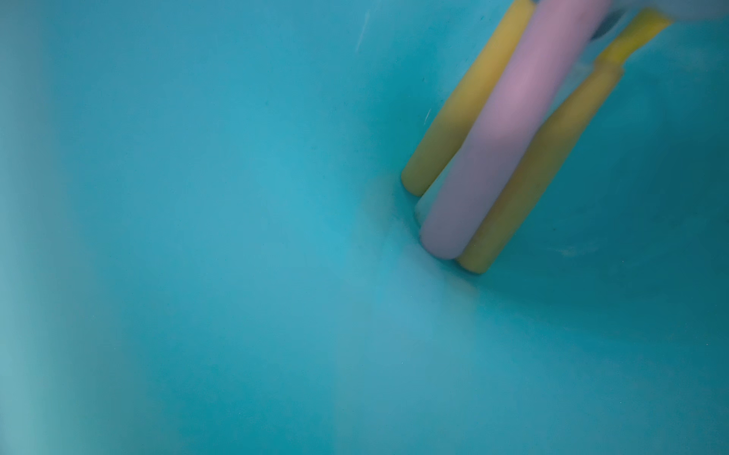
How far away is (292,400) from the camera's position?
3.7 centimetres

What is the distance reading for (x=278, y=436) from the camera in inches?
1.37

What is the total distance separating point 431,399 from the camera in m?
0.044
